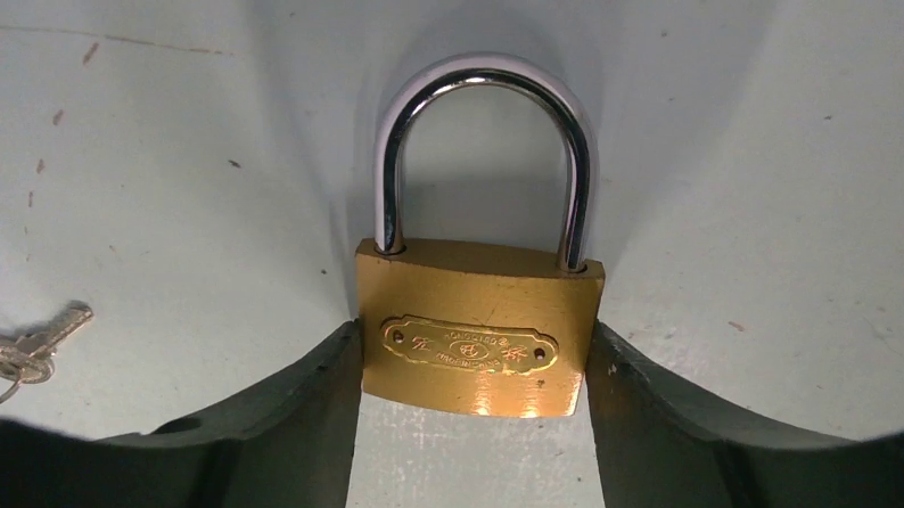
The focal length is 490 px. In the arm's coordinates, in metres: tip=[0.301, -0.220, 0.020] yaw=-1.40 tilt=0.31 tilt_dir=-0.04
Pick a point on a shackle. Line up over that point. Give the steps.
Shackle: at (477, 68)
Spot straight below the gripper: (481, 336)
Error right in the image: about 0.000 m
Error up in the image: about 0.076 m
Image right, in the arm's axes = (cos(yaw), sin(yaw)) = (cos(-1.40), sin(-1.40)) = (0.170, -0.985)
Image up, in the arm's axes = (-sin(yaw), cos(yaw)) = (0.985, 0.170)
Move = error right * image right + error up * image up = 0.000 * (0.170, -0.985) + 0.076 * (0.985, 0.170) = (0.075, 0.013) m
Goal = tip + move = (0.301, -0.220) + (0.075, 0.013) = (0.376, -0.207) m
Length of the move = sqrt(0.075^2 + 0.013^2) = 0.076 m
Lined up already (within 0.02 m)? 0.076 >= 0.02, so no
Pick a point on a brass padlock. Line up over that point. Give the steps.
Brass padlock: at (477, 310)
Spot straight below the gripper: (481, 336)
Error right in the image: about -0.002 m
Error up in the image: about 0.021 m
Image right, in the arm's axes = (cos(yaw), sin(yaw)) = (cos(-1.40), sin(-1.40)) = (0.170, -0.985)
Image up, in the arm's axes = (-sin(yaw), cos(yaw)) = (0.985, 0.170)
Move = error right * image right + error up * image up = -0.002 * (0.170, -0.985) + 0.021 * (0.985, 0.170) = (0.020, 0.006) m
Goal = tip + move = (0.301, -0.220) + (0.020, 0.006) = (0.321, -0.214) m
Length of the move = sqrt(0.020^2 + 0.006^2) = 0.021 m
Lined up already (within 0.02 m)? 0.021 >= 0.02, so no
